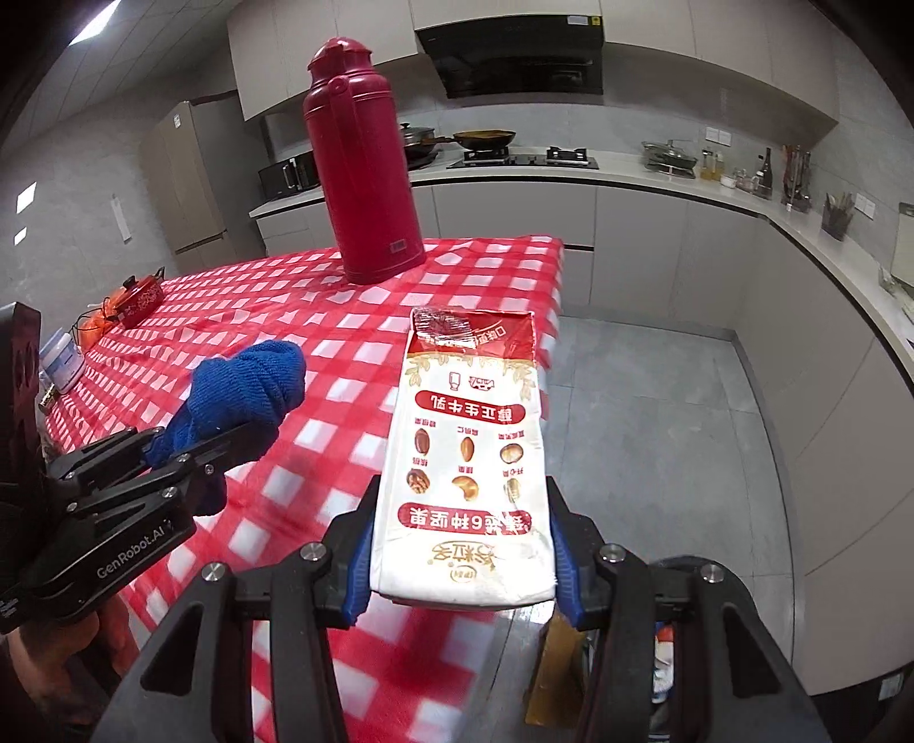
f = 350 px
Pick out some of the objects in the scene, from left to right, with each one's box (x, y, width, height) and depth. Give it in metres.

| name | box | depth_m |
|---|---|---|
| black microwave oven | [259, 151, 60, 49] | 1.718 |
| red thermos flask | [303, 37, 122, 247] | 0.304 |
| metal cooking pot | [401, 123, 37, 40] | 1.518 |
| black frying pan | [423, 129, 93, 21] | 1.419 |
| gas stove | [448, 147, 150, 22] | 1.401 |
| metal cooking pot | [642, 139, 55, 31] | 1.219 |

